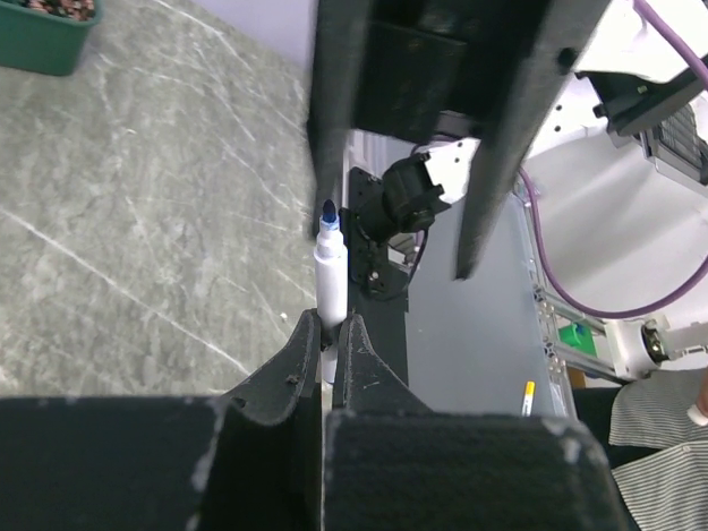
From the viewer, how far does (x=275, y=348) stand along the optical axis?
0.496m

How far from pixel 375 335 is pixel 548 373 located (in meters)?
0.449

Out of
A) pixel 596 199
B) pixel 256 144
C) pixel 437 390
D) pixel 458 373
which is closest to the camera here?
pixel 256 144

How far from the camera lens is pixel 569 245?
1.476m

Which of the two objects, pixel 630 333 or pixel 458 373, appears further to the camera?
pixel 630 333

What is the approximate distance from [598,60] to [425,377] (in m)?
0.437

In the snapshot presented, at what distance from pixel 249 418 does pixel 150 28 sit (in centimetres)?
64.8

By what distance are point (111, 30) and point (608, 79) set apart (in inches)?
21.76

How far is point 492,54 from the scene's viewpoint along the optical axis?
0.168 meters

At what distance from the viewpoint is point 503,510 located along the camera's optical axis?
29 millimetres

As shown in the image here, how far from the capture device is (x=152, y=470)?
3.1 cm

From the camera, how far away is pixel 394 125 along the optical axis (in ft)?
0.652

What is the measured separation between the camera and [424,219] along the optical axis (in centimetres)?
55.9

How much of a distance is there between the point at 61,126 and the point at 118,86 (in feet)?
0.288

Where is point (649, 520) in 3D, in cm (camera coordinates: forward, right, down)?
(83.8, 56.9, 49.1)

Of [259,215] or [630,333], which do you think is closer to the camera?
[259,215]

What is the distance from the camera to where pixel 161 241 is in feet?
1.501

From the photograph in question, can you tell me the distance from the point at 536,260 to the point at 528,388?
0.342 meters

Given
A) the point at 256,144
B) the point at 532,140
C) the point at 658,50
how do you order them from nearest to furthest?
the point at 532,140, the point at 658,50, the point at 256,144

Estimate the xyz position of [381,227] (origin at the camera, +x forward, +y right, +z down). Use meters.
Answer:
(0.616, 0.038, -0.053)

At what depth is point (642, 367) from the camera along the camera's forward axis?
1000 millimetres

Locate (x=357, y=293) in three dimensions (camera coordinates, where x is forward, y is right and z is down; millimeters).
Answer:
(601, 5, 38)

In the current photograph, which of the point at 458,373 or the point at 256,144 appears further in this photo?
the point at 458,373
